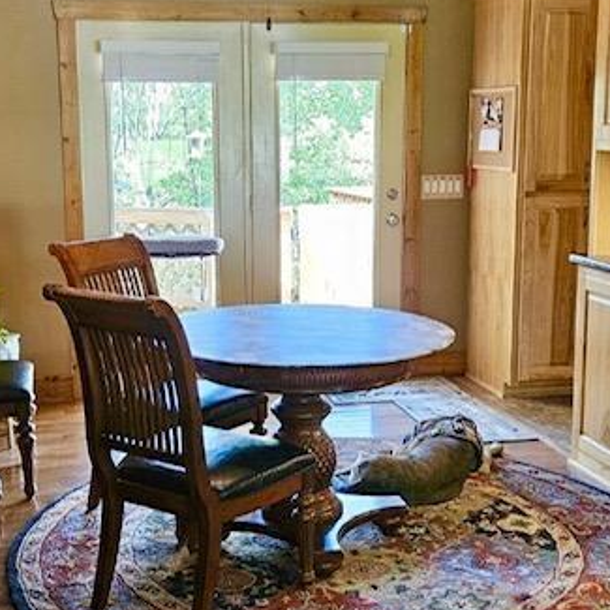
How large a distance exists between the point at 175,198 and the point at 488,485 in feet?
8.06

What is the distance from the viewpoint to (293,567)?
3.43 metres

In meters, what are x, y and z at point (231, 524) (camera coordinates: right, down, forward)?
(-0.24, 0.72, 3.36)

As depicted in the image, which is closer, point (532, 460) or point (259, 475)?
point (259, 475)

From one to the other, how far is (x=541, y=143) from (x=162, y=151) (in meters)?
2.03

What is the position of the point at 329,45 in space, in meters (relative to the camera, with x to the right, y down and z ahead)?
(0.13, -1.44, 5.74)

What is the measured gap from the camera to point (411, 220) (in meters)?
6.01

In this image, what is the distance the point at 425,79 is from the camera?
588 cm

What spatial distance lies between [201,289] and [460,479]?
228 centimetres

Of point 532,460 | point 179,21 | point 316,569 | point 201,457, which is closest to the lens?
point 201,457

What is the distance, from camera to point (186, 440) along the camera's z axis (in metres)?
2.80

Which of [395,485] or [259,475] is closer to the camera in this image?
[259,475]

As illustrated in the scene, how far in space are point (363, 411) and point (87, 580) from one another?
225 centimetres

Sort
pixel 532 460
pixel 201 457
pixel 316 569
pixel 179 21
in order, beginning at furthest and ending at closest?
1. pixel 179 21
2. pixel 532 460
3. pixel 316 569
4. pixel 201 457

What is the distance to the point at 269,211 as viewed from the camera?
228 inches

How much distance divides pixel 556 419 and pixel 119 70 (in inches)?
115

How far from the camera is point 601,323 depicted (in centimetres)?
414

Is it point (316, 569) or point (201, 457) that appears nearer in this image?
point (201, 457)

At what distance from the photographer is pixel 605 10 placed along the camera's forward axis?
4.26 meters

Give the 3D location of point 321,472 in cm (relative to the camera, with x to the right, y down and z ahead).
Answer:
(6, 57, 352)

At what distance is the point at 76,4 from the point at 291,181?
1.50 metres

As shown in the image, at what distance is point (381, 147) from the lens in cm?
591

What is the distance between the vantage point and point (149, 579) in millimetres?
3364
